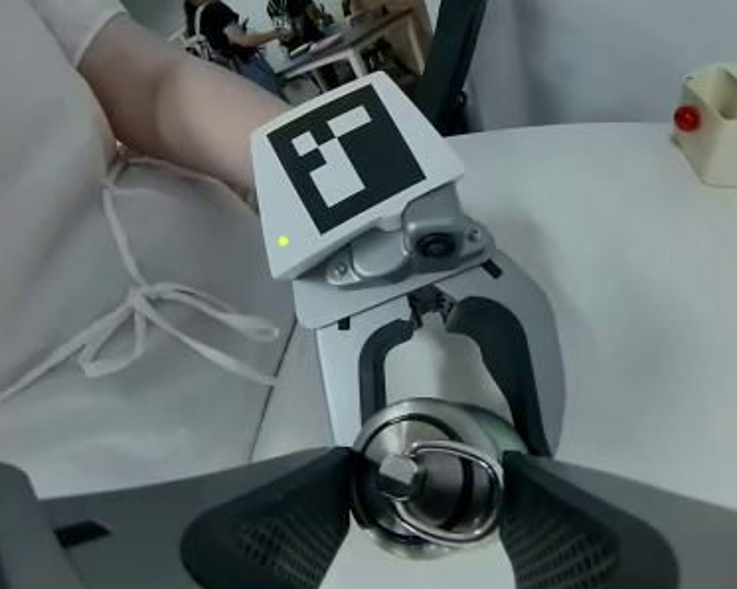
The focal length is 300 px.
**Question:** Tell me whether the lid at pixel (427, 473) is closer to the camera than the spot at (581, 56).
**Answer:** Yes

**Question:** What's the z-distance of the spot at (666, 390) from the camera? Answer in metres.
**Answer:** 0.144 m

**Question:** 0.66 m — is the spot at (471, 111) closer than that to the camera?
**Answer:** No

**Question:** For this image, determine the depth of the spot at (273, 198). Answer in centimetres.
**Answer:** 12.8 cm

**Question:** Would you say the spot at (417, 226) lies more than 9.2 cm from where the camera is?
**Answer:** Yes

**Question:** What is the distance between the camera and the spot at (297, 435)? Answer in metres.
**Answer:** 0.280 m

